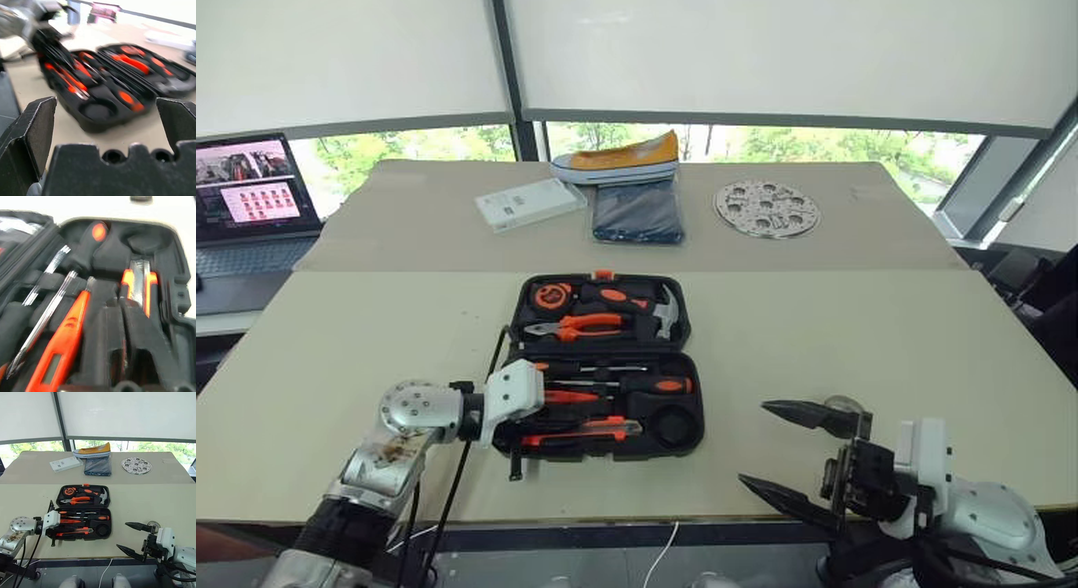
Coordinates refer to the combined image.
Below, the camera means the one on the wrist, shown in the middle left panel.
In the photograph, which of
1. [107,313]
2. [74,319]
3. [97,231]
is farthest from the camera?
[97,231]

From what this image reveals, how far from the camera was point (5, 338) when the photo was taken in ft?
0.332

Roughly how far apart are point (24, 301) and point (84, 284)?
48mm

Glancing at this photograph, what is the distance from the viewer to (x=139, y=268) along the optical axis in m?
0.147

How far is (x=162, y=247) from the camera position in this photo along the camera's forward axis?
174 mm

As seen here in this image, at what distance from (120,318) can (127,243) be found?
132 millimetres

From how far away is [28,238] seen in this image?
0.617 ft

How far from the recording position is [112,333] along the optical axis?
0.211ft

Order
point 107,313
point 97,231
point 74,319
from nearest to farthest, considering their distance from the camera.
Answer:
point 107,313
point 74,319
point 97,231

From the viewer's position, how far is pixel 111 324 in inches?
2.70

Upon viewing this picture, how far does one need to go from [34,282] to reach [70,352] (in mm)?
73

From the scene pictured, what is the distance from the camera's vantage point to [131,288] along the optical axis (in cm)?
12.0

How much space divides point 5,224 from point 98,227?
0.411ft

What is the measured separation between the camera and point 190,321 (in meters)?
0.094

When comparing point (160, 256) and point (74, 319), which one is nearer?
point (74, 319)

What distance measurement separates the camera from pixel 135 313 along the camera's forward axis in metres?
0.079

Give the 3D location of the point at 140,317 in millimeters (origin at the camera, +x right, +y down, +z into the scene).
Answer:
(20, 11, 76)

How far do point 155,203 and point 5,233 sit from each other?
274mm

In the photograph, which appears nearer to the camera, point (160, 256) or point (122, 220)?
point (160, 256)

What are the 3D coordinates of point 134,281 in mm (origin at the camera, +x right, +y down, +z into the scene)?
(29, -10, 128)

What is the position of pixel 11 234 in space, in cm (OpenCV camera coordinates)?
(-10.3, -7.1, 19.5)

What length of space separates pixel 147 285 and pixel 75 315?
6.0 cm

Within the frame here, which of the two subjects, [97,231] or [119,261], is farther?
[97,231]
